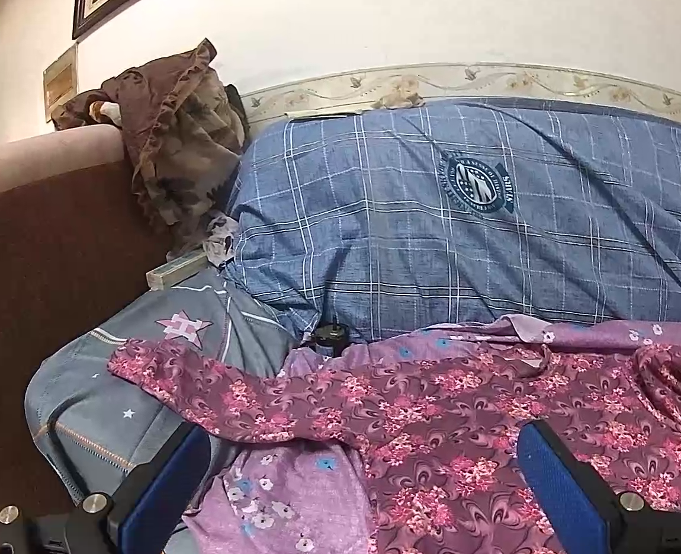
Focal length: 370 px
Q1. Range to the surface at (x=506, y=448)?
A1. 36.3 cm or so.

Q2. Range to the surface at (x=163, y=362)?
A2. 47.2 cm or so.

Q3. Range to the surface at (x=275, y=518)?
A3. 32.1 cm or so.

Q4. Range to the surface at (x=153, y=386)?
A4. 42.5 cm or so.

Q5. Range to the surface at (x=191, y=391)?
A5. 46.5 cm or so.

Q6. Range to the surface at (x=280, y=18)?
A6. 86.6 cm or so.

